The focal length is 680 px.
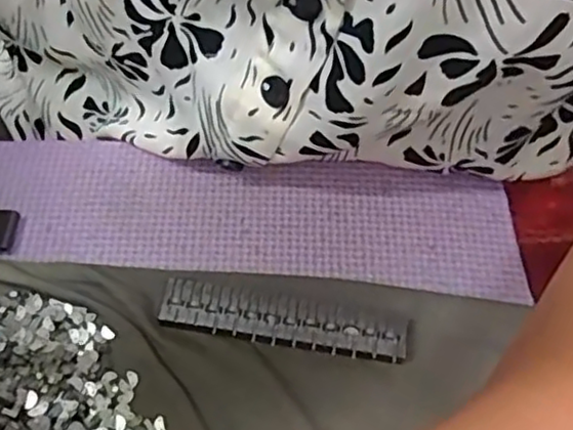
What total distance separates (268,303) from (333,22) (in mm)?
116

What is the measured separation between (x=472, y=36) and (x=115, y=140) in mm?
183

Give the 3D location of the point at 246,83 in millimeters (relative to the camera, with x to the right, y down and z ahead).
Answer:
(-16, -51, 260)

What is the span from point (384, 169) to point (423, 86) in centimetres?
9.7

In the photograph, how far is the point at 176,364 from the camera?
0.27 m

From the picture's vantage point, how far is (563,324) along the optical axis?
0.16m

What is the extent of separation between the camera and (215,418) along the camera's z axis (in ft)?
0.86

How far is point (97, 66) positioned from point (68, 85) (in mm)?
40

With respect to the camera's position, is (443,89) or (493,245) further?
(493,245)

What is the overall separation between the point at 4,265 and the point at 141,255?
5.7cm

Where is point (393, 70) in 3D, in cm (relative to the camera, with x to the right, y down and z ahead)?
(3.4, -4.7, 21.9)

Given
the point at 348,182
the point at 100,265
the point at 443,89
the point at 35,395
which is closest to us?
the point at 443,89

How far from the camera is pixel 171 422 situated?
10.27 inches

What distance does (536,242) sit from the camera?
324 mm

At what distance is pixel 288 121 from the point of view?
10.15 inches

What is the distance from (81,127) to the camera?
355 millimetres

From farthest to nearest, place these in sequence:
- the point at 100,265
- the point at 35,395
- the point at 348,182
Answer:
the point at 348,182 → the point at 100,265 → the point at 35,395

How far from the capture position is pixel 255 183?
12.51 inches

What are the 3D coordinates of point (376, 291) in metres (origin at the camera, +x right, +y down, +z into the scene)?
(0.038, 0.032, 0.292)

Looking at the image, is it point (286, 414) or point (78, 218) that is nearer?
point (286, 414)

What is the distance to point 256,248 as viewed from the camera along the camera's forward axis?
0.993ft

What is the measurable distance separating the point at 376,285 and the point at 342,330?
3.0 cm

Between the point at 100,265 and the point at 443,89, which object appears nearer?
the point at 443,89
